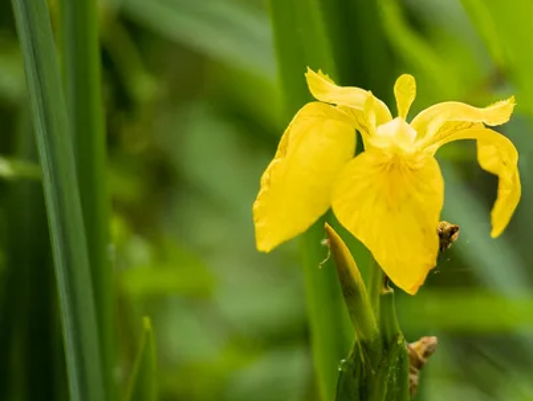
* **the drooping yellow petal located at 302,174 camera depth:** 0.42m
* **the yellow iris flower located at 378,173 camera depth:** 0.42m
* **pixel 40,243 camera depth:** 0.63m
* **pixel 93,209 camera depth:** 0.54m
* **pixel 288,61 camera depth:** 0.56m
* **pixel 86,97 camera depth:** 0.53m
